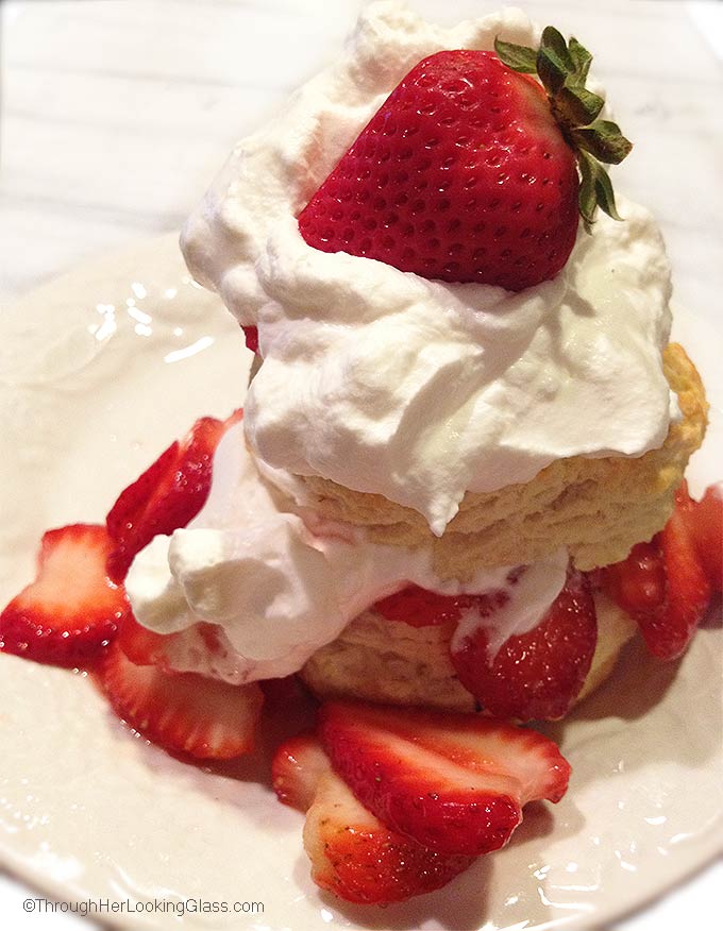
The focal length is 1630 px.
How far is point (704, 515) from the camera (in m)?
0.298
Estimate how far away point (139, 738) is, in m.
0.280
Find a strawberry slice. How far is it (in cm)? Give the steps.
Location: (440, 772)
Endpoints: (323, 744), (557, 799)
Size in the image = √((557 − 323)² + (799 − 744)²) = 240 px
True size ≈ 3.9 cm
Depth = focal length × true size ÷ size in the image = 1630 × 3.9 ÷ 240 = 26.5 cm
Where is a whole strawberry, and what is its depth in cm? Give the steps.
Location: (474, 167)
Endpoints: (308, 243), (602, 103)
Size in the image = √((602 − 308)² + (243 − 103)²) = 326 px
True size ≈ 4.6 cm
Depth = focal length × true size ÷ size in the image = 1630 × 4.6 ÷ 326 = 23.0 cm
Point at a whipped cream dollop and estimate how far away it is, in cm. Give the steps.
Location: (288, 577)
Endpoints: (129, 574), (559, 587)
Size in the image = √((559 − 129)² + (587 − 574)²) = 430 px
True size ≈ 7.0 cm
Depth = focal length × true size ÷ size in the image = 1630 × 7.0 ÷ 430 = 26.5 cm
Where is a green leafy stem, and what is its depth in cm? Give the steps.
Location: (575, 115)
Endpoints: (543, 30), (620, 217)
Size in the image = √((620 − 543)² + (217 − 30)²) = 202 px
True size ≈ 2.9 cm
Depth = focal length × true size ÷ size in the image = 1630 × 2.9 ÷ 202 = 23.4 cm
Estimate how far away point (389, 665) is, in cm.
28.1
